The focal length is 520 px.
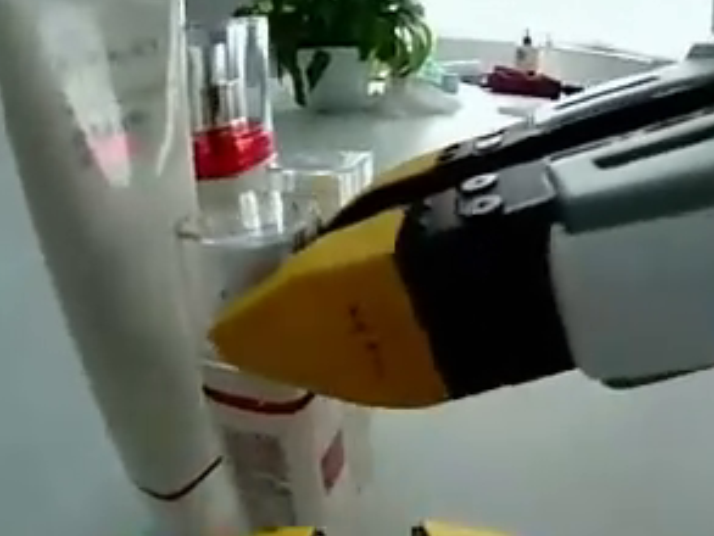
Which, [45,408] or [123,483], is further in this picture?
[45,408]

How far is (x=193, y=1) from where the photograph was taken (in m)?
2.55

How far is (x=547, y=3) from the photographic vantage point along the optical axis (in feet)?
6.62

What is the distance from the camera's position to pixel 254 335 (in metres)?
0.09

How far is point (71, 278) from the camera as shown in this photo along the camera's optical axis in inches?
4.20

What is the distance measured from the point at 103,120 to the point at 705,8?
100.13 inches

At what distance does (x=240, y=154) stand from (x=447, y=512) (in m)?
0.14

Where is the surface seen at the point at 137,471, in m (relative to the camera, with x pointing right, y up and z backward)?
(-0.068, -0.062, -0.140)

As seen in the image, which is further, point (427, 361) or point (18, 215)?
point (18, 215)

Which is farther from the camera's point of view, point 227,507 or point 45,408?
point 45,408

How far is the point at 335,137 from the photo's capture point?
733 millimetres

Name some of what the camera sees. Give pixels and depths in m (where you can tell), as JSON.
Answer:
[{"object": "small clear-capped bottle", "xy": [271, 412]}, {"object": "tall white squeeze tube", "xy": [110, 193], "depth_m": 0.105}]

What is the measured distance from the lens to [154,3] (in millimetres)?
110

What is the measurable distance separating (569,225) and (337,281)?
0.03 meters

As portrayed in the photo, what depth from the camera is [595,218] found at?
0.178ft

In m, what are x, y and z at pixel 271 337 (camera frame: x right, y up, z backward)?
(-0.015, -0.012, -0.086)

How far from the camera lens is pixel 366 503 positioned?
17.9cm

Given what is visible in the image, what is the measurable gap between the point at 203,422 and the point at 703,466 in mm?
207
